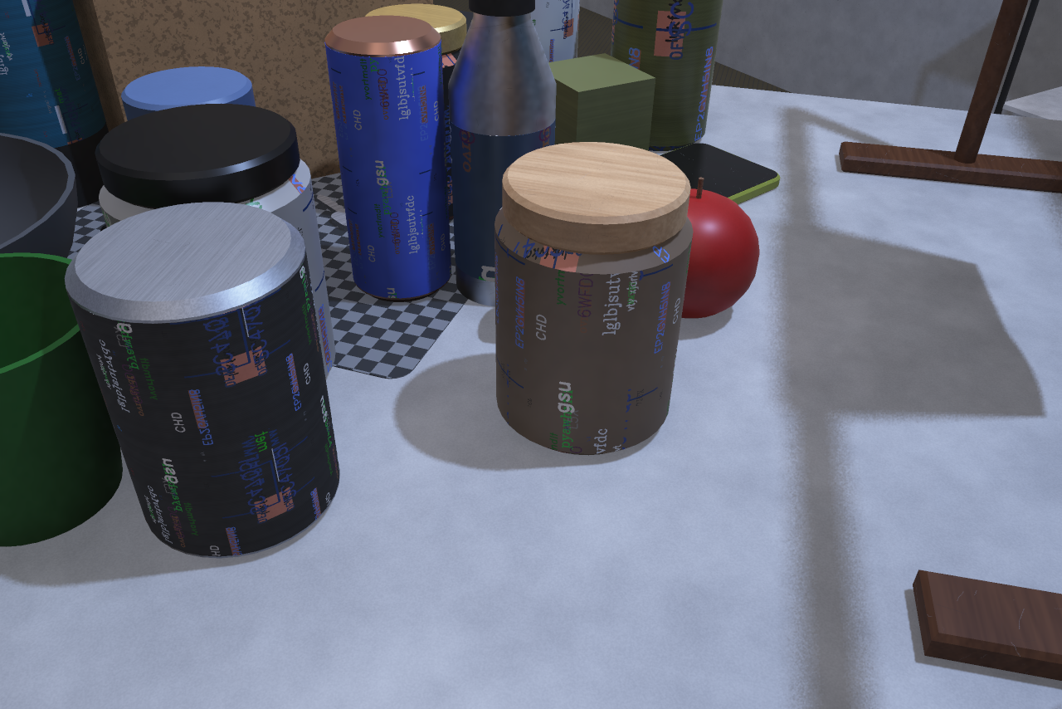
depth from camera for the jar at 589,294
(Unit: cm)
31
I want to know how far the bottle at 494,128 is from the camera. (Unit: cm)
40
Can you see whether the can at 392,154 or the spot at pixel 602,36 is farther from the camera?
spot at pixel 602,36
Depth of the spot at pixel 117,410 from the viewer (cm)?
28
